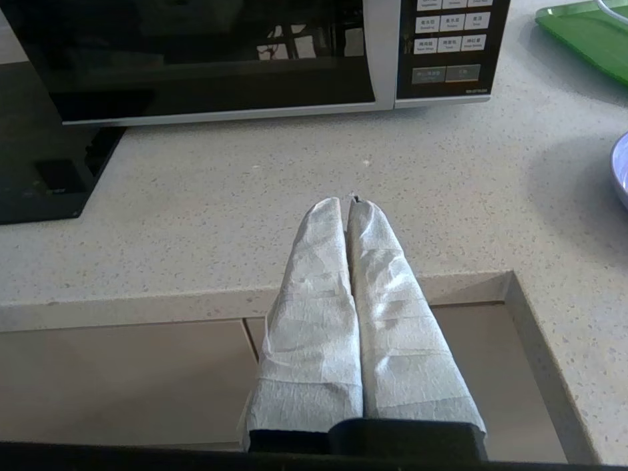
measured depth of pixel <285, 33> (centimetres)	42
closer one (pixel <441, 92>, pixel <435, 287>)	pixel <435, 287>
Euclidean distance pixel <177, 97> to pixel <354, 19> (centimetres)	20
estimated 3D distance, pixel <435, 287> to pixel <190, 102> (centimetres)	32
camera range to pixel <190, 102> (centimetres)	46
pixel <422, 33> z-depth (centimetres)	42
